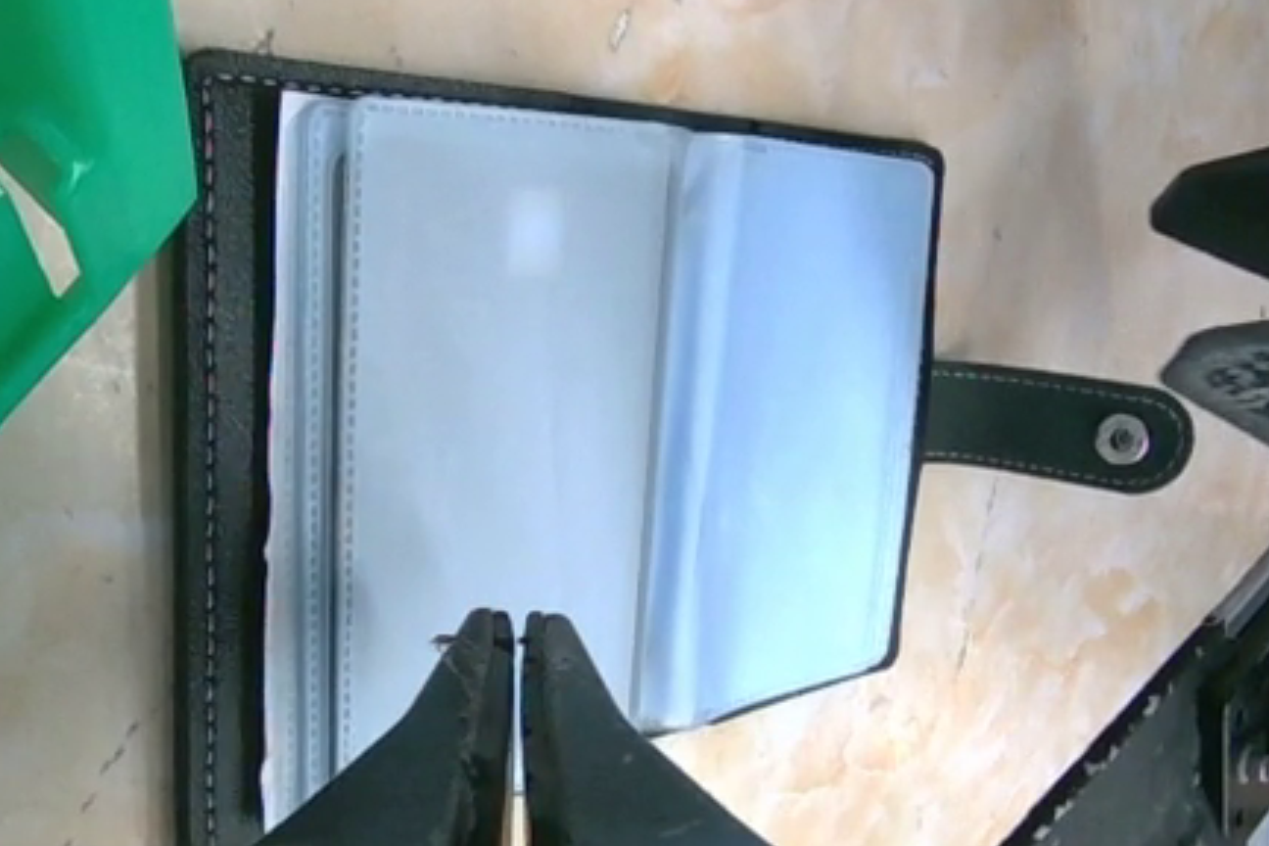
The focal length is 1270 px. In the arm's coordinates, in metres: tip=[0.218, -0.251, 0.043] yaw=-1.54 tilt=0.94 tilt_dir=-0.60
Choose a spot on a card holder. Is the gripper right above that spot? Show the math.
Card holder: pixel (571, 395)
Spot straight below the gripper: (402, 605)
Error right in the picture ~ 0.029 m
Error up in the picture ~ 0.027 m
Picture right, in the arm's axes = (cos(yaw), sin(yaw)) = (cos(-1.54), sin(-1.54)) = (0.031, -1.000)
Picture up, in the arm's axes = (-sin(yaw), cos(yaw)) = (1.000, 0.031)
Move = error right * picture right + error up * picture up = 0.029 * (0.031, -1.000) + 0.027 * (1.000, 0.031) = (0.028, -0.028) m
New position = tip + move = (0.218, -0.251) + (0.028, -0.028) = (0.246, -0.279) m
Length of the move = sqrt(0.028**2 + (-0.028)**2) = 0.040 m
Lined up (within 0.02 m)? 0.040 >= 0.02, so no
